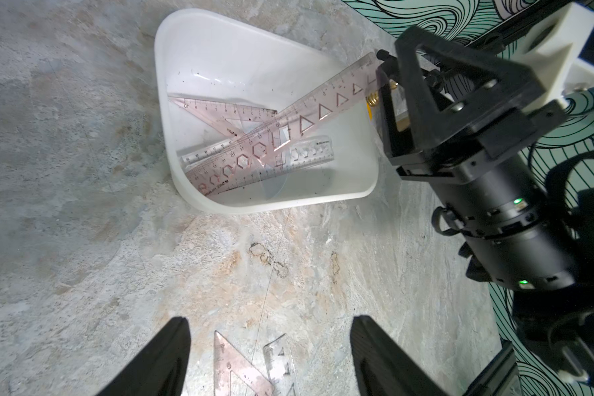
> How much does the wrist need to advance for the fingertips to be even with the pink triangle located at column 232, row 366?
0.059 m.
> How much does the wrist need to advance for the fingertips to be even with the white storage box located at column 163, row 101?
0.103 m.
> How far left/right must the TCP travel to sit in line with the pink triangle located at column 232, row 366?
Left by 0.036 m.
